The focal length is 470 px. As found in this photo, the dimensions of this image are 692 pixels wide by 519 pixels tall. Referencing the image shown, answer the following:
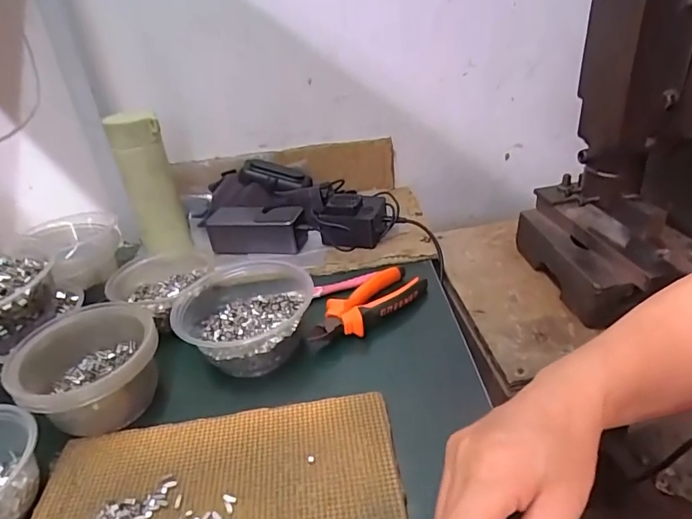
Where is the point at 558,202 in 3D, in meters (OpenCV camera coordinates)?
(0.249, -0.067, 0.548)

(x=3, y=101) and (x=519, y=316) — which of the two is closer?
(x=519, y=316)

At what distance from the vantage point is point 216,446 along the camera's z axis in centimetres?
37.5

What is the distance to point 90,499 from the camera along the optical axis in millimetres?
346

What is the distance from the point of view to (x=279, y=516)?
32.0cm

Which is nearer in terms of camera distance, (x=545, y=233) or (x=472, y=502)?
(x=472, y=502)

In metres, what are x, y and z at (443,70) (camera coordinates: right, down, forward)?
(0.139, -0.269, 0.665)

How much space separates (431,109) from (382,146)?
0.096 m

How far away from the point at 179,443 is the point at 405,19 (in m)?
0.466

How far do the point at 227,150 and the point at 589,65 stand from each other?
573 mm

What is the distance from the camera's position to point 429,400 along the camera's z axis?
0.489m

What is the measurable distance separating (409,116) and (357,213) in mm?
243

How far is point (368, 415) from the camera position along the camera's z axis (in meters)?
0.380

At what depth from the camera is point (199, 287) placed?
1.654 feet

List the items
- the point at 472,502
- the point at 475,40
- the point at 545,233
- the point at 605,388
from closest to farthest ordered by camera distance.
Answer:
the point at 472,502 < the point at 605,388 < the point at 545,233 < the point at 475,40

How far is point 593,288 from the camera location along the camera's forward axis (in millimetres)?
453

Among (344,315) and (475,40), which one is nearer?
(344,315)

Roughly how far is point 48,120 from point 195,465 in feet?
1.853

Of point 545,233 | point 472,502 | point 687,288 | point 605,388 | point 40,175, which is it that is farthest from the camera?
point 40,175

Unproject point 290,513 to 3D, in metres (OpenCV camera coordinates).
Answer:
(-0.038, 0.175, 0.321)

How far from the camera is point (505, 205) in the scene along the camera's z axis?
0.789 metres

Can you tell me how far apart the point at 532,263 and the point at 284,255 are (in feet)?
1.025

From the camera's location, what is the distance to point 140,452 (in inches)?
14.92
